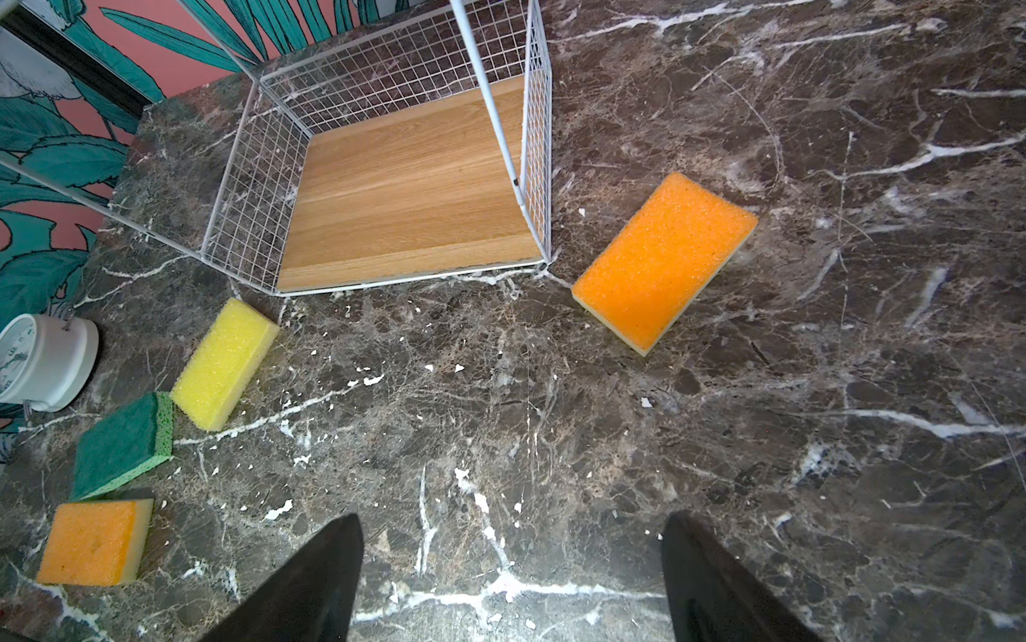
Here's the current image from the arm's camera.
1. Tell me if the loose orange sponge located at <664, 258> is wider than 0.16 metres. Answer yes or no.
no
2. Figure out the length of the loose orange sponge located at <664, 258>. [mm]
close to 119 millimetres
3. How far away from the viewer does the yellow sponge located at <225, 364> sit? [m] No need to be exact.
0.37 metres or so.
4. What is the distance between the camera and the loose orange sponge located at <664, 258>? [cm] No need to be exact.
Maybe 26 centimetres.
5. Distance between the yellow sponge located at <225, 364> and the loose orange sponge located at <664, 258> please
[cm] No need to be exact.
About 42 centimetres, straight-line.
